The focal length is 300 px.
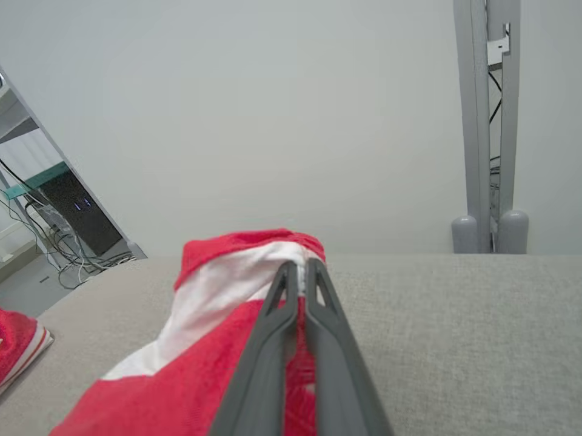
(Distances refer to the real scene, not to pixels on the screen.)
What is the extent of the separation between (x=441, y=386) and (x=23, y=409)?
374 millimetres

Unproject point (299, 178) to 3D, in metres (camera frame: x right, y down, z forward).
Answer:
(0.016, -0.076, 0.592)

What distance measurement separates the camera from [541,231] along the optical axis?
46.1cm

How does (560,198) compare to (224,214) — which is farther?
(224,214)

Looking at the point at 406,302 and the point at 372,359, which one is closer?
the point at 372,359

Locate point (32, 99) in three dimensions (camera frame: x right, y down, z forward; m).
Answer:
(-0.677, -0.312, 0.799)

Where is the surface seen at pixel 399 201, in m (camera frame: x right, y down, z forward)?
(0.192, -0.028, 0.529)

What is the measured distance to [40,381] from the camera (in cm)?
29.9

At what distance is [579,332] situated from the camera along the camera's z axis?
0.543 feet

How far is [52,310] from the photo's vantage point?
1.477 ft

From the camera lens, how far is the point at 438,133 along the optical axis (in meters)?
0.447

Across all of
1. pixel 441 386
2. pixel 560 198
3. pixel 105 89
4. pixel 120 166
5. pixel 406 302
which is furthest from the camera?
pixel 120 166

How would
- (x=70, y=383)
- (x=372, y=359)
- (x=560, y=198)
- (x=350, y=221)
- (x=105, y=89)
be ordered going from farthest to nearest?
1. (x=105, y=89)
2. (x=350, y=221)
3. (x=560, y=198)
4. (x=70, y=383)
5. (x=372, y=359)

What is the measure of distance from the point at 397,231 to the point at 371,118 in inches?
8.39

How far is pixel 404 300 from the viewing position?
232 millimetres

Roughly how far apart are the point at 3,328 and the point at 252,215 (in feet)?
1.514

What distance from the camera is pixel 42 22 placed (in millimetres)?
646

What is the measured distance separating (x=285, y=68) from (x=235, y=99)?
0.116 metres

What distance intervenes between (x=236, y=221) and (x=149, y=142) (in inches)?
10.51

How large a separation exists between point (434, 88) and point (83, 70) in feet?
2.322

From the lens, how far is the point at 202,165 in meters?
0.679

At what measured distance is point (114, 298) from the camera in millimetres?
418
